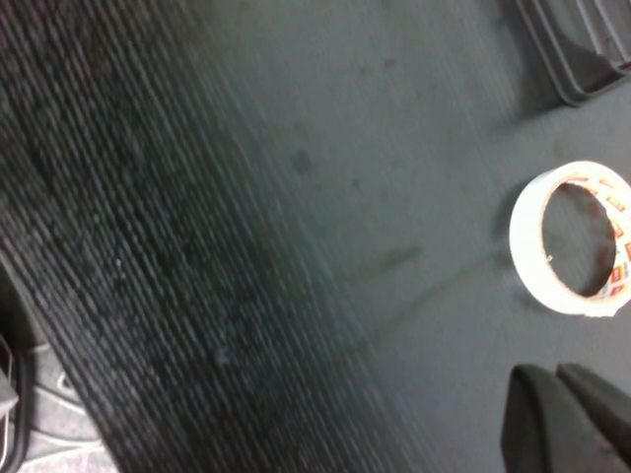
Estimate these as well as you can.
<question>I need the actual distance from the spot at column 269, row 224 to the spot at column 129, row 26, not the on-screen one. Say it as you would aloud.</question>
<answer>twelve centimetres</answer>
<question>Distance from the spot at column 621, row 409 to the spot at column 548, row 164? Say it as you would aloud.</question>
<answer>thirty-four centimetres</answer>
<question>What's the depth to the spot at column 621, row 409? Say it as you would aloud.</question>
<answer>ten centimetres</answer>
